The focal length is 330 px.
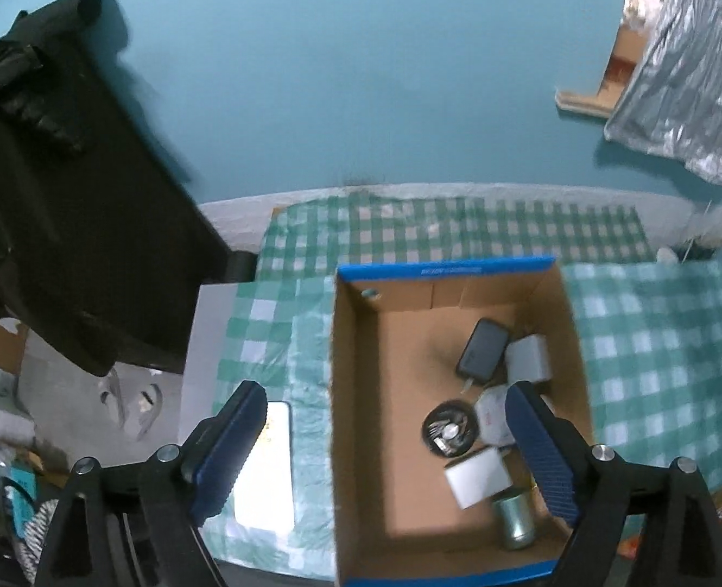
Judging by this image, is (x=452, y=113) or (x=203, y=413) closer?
(x=203, y=413)

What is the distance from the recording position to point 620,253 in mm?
743

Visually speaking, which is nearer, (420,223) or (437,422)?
(437,422)

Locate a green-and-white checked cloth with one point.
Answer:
(669,371)

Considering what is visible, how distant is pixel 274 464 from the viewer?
1.150ft

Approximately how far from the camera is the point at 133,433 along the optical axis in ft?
3.547

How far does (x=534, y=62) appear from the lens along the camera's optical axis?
480mm

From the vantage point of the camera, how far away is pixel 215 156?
2.572 feet

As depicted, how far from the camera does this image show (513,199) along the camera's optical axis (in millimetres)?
844

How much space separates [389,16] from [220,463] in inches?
25.96

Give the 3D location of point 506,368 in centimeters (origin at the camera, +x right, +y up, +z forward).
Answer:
(17.0, -8.9, 36.1)

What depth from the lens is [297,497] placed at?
0.334 m

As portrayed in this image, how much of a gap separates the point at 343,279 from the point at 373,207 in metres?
0.608

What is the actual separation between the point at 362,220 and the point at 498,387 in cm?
65.6

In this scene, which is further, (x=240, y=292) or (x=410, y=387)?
(x=240, y=292)

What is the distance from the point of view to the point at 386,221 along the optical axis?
34.92 inches

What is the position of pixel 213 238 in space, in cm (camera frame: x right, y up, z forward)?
(-51.3, 18.7, 106.4)

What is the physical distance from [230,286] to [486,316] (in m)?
0.358
